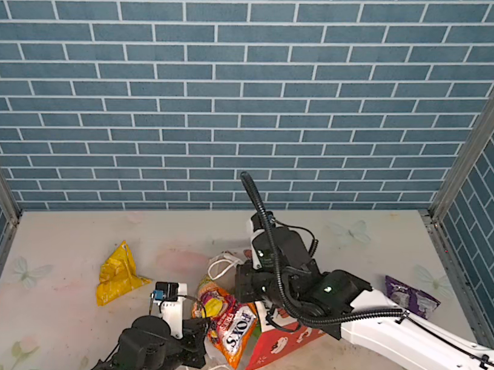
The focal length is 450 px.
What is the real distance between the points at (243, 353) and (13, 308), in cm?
58.3
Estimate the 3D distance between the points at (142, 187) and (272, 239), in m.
0.705
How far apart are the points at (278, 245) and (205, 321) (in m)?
0.272
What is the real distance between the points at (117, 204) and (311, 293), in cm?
81.3
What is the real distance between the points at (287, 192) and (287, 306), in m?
0.701
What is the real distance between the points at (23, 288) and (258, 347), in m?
0.624
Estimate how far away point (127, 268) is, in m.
1.040
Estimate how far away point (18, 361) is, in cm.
95.8
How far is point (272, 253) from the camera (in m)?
0.599
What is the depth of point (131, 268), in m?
1.066
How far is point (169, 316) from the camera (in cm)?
73.2
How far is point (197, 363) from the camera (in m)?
0.730
